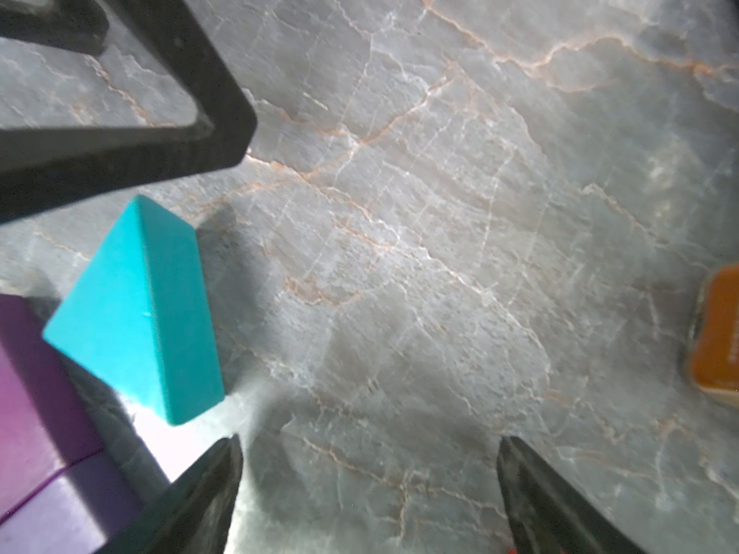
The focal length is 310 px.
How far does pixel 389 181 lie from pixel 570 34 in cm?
9.4

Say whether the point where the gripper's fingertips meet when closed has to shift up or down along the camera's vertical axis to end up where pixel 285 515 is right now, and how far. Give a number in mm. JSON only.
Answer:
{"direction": "down", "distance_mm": 22}

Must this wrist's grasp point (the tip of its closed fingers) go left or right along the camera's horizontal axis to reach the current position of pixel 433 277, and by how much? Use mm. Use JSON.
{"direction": "right", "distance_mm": 22}

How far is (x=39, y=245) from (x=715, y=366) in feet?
0.759

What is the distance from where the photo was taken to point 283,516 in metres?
0.101

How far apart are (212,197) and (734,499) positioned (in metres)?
0.202

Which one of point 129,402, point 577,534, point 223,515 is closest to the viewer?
point 577,534

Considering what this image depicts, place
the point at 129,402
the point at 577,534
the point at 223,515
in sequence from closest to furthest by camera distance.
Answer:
1. the point at 577,534
2. the point at 223,515
3. the point at 129,402

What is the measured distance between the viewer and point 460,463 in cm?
10.3

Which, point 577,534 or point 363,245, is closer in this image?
point 577,534

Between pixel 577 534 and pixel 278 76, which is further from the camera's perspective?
pixel 278 76

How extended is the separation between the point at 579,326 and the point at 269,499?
0.118 metres

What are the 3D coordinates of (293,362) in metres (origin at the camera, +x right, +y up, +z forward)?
(-0.026, -0.027, 0.107)

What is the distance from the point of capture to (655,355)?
4.23 inches

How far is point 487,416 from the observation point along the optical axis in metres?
0.105

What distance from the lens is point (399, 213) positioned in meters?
0.114

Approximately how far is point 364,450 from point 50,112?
16.7 cm

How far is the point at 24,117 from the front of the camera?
0.391 feet

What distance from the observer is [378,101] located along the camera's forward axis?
0.120 meters

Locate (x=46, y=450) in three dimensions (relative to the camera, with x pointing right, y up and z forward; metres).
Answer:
(-0.094, -0.047, 0.091)

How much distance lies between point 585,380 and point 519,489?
1.80 inches

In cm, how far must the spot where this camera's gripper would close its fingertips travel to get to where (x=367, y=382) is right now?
2.0

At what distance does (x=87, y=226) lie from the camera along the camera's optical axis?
11.3 cm

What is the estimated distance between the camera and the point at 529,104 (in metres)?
0.120

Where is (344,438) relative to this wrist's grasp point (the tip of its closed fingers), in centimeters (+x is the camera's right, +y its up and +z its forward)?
(-0.9, 0.0, 0.8)

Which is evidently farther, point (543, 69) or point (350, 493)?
point (543, 69)

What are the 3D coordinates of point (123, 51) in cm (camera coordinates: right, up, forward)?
(-9.8, 8.4, 12.3)
